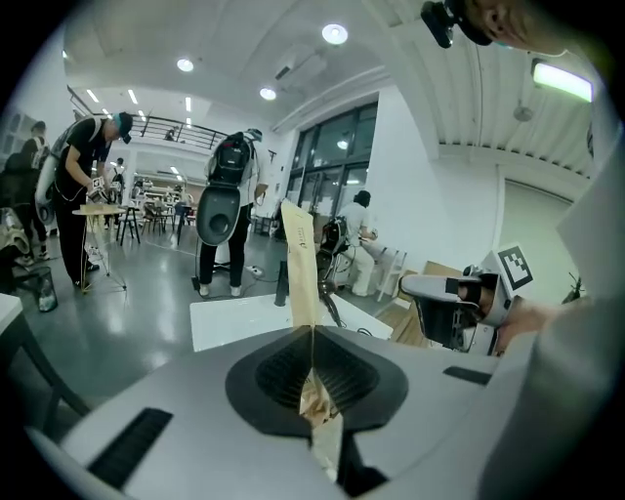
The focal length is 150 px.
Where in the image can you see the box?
[299, 263]

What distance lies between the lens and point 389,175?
2446 millimetres

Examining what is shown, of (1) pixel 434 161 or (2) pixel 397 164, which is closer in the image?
(1) pixel 434 161

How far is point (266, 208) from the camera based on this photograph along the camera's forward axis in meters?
5.88

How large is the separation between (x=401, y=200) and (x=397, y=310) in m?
1.84

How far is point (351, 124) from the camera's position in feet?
11.47

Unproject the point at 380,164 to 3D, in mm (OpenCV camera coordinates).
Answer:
(1386, -1743, 2558)

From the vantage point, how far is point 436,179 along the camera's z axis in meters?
1.85

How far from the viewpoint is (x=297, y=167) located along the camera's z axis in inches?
208.90

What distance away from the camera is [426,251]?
201.2 cm

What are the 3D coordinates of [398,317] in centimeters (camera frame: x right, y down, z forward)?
(118.8, 90.7, 173.2)

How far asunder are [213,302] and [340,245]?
1415 mm

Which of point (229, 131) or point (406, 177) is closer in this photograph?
point (406, 177)

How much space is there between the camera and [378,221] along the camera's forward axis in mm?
2615

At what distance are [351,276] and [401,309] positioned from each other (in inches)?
39.30

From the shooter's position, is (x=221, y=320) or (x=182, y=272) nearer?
(x=221, y=320)

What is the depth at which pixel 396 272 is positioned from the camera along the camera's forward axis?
1.96 metres

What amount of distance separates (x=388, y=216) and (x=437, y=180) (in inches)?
41.43
